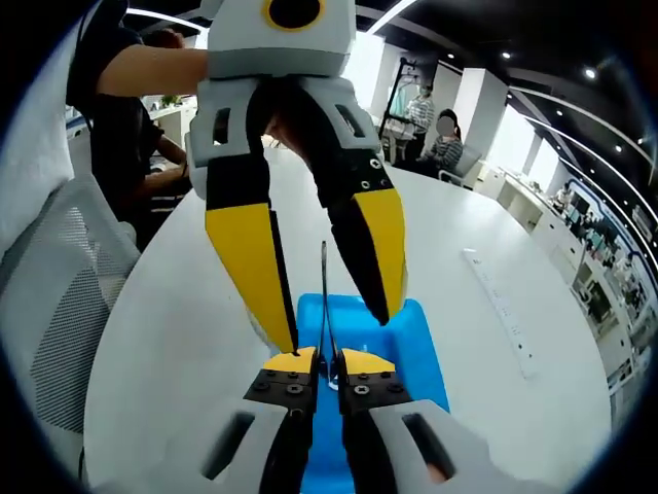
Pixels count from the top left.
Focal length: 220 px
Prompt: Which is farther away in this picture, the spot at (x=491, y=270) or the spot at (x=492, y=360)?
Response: the spot at (x=491, y=270)

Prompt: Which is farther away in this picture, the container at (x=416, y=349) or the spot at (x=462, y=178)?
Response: the spot at (x=462, y=178)

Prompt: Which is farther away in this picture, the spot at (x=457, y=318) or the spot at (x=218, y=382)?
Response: the spot at (x=457, y=318)

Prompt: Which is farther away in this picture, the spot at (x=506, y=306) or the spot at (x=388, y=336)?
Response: the spot at (x=506, y=306)

